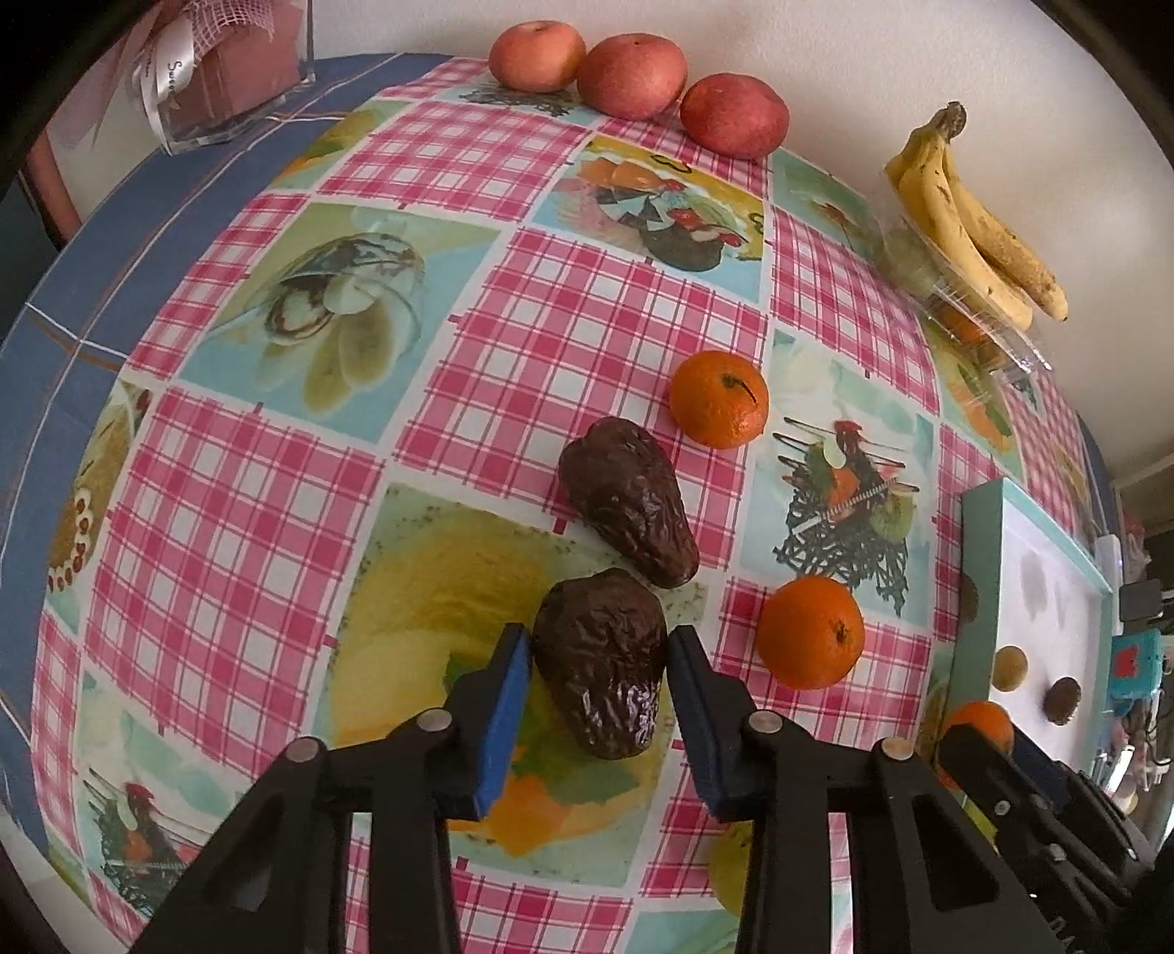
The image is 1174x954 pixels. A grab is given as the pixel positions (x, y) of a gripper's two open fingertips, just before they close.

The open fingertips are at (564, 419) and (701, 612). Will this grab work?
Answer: Yes

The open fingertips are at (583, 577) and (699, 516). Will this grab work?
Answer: Yes

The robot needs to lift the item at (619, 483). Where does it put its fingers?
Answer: [[563, 561], [689, 476]]

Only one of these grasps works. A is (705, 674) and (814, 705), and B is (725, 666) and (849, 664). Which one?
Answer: B

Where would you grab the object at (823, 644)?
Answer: [[792, 715], [793, 553]]

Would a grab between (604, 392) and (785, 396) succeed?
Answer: Yes

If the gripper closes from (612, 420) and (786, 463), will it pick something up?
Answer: No

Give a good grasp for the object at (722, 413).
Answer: [[650, 358], [763, 467]]

